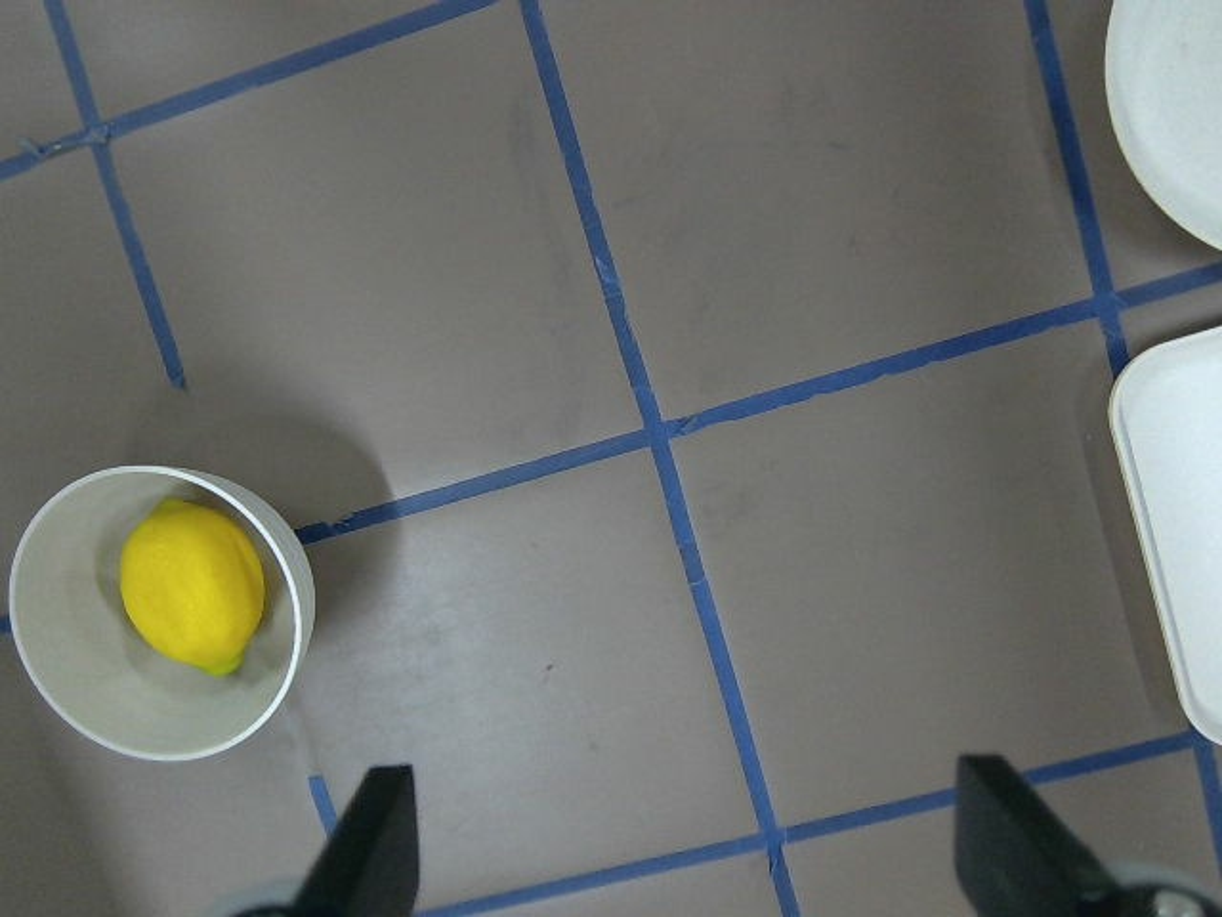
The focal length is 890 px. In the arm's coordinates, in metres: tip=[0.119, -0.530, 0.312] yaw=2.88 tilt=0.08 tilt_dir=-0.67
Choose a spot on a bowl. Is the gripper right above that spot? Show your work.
Bowl: pixel (77, 698)
Where the gripper would land: (684, 519)
Error right in the image ≈ -0.311 m
Error up in the image ≈ -0.081 m
Image right, in the arm's axes = (cos(yaw), sin(yaw)) = (cos(2.88), sin(2.88)) = (-0.966, 0.259)
Image up, in the arm's axes = (-sin(yaw), cos(yaw)) = (-0.259, -0.966)
Move = error right · image right + error up · image up = -0.311 · (-0.966, 0.259) + (-0.081) · (-0.259, -0.966) = (0.321, -0.002) m
Target = tip + move = (0.119, -0.530) + (0.321, -0.002) = (0.440, -0.532) m
Length of the move = √(0.321² + (-0.002)²) = 0.321 m
Lined up (within 0.02 m)? 0.321 ≥ 0.02, so no
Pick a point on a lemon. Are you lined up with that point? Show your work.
Lemon: pixel (193, 583)
Where the gripper would land: (684, 519)
Error right in the image ≈ -0.243 m
Error up in the image ≈ -0.021 m
Image right, in the arm's axes = (cos(yaw), sin(yaw)) = (cos(2.88), sin(2.88)) = (-0.966, 0.259)
Image up, in the arm's axes = (-sin(yaw), cos(yaw)) = (-0.259, -0.966)
Move = error right · image right + error up · image up = -0.243 · (-0.966, 0.259) + (-0.021) · (-0.259, -0.966) = (0.240, -0.043) m
Target = tip + move = (0.119, -0.530) + (0.240, -0.043) = (0.359, -0.573) m
Length of the move = √(0.240² + (-0.043)²) = 0.244 m
Lined up (within 0.02 m)? 0.244 ≥ 0.02, so no
